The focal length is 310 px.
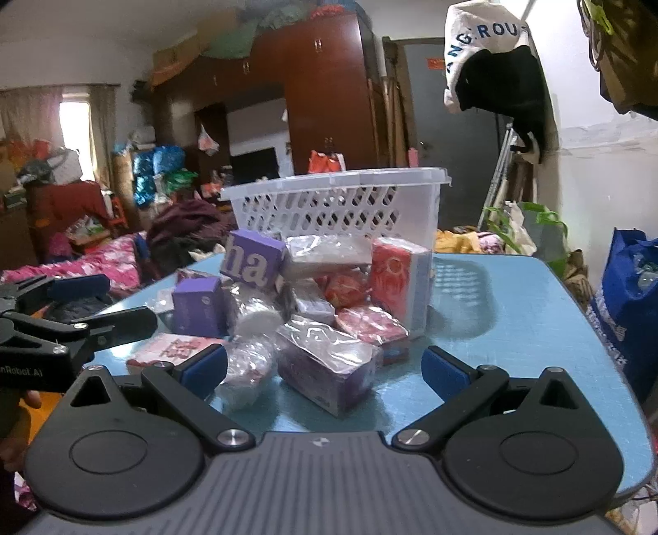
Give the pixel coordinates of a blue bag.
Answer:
(629,305)

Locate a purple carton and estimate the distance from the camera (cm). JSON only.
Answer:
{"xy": [200, 307], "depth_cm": 24.5}

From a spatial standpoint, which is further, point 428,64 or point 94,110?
point 94,110

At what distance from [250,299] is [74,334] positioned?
0.469 ft

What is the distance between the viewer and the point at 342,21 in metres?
2.004

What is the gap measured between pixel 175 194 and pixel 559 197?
3.227 m

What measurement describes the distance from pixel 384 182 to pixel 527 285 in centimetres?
20.2

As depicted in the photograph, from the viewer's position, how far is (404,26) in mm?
2260

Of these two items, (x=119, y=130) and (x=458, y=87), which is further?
(x=119, y=130)

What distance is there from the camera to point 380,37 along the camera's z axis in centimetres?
239.7

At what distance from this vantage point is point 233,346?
0.202 metres

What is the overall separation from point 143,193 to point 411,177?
3.529 metres

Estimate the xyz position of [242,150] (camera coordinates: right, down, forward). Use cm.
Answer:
(-97.6, -145.6, 331.0)

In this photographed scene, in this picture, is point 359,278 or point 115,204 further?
point 115,204

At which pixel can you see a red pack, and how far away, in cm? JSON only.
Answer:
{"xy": [397, 276], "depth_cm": 22.0}

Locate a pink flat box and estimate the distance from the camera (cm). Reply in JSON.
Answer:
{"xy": [173, 348], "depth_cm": 20.3}

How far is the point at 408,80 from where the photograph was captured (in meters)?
2.316

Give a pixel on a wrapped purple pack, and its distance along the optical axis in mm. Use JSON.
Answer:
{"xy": [329, 371], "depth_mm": 156}

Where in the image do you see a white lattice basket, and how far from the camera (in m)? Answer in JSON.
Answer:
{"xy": [337, 210], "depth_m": 0.319}

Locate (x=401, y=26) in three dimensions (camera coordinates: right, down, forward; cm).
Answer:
(76.7, -248.7, 226.8)

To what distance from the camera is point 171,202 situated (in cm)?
286.7

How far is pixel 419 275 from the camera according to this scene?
212mm

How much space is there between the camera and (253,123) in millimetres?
3136
